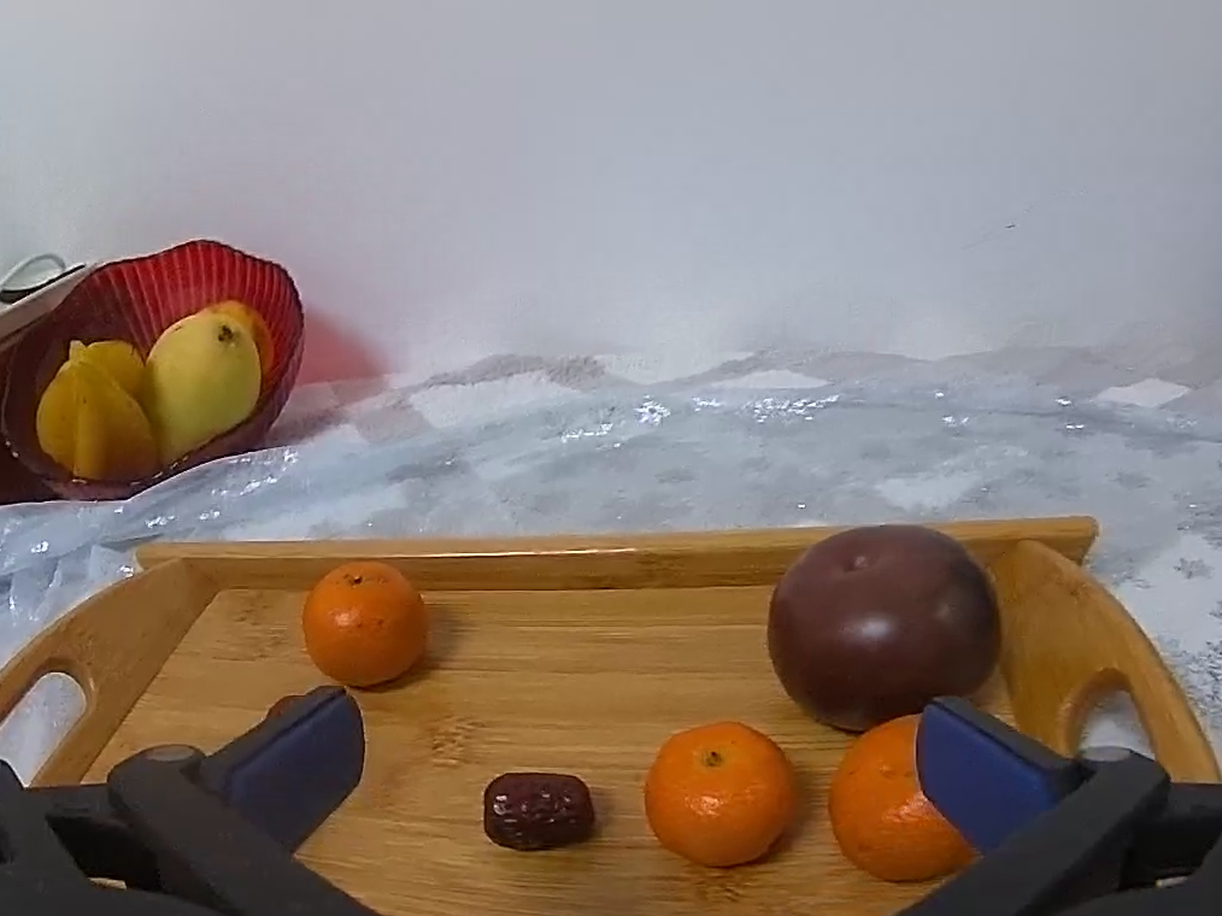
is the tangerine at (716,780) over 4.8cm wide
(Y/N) N.
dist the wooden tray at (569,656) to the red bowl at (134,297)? Around 49.3cm.
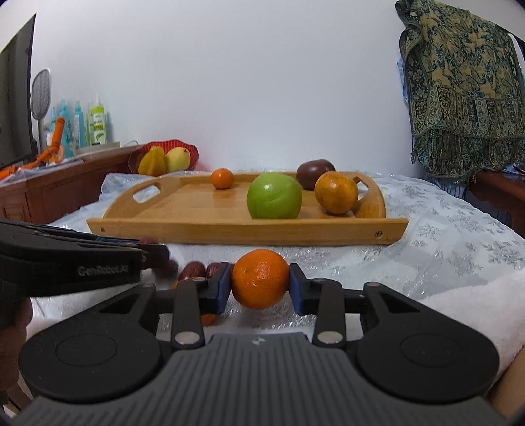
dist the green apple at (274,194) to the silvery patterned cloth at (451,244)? Around 20.6cm.
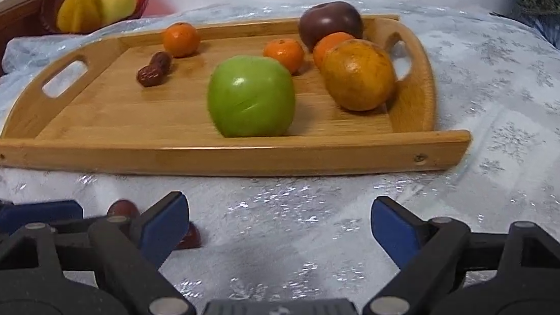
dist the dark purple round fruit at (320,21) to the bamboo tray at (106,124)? Around 22.0cm.
